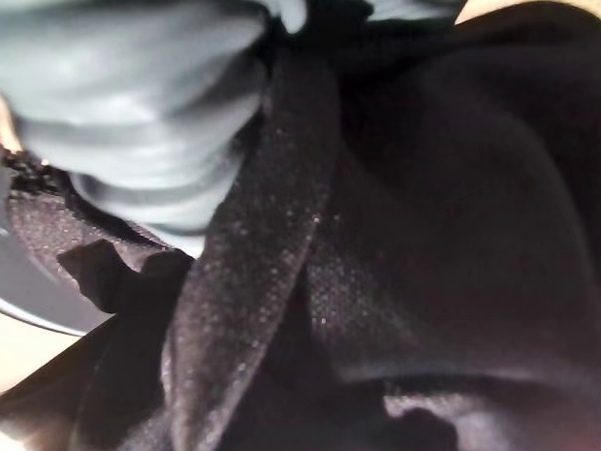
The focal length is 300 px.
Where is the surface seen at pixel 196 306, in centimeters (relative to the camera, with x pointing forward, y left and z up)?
(5.0, 1.7, -1.4)

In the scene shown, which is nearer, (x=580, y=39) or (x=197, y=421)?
(x=197, y=421)

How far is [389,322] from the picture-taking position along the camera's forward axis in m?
0.06

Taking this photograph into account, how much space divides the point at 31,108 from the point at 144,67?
0.02 metres

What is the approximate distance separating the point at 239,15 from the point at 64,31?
0.89 inches

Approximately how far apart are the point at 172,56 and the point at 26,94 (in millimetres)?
21

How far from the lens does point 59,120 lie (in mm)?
47

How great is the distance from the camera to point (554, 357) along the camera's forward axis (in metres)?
0.06

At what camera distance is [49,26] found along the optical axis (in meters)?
0.04

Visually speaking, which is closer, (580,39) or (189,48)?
(189,48)

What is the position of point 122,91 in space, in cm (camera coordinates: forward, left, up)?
(4.2, 2.4, 1.8)

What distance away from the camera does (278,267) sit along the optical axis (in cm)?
5.2

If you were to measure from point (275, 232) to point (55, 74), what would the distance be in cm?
3.7

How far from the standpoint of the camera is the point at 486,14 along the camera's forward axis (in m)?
0.09

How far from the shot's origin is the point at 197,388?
0.05 m

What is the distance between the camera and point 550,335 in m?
0.06

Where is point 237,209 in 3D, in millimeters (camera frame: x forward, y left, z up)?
(52, 11, 3)

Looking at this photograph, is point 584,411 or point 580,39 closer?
point 584,411

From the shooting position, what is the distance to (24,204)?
0.243ft

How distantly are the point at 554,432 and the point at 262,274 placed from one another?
0.06 m
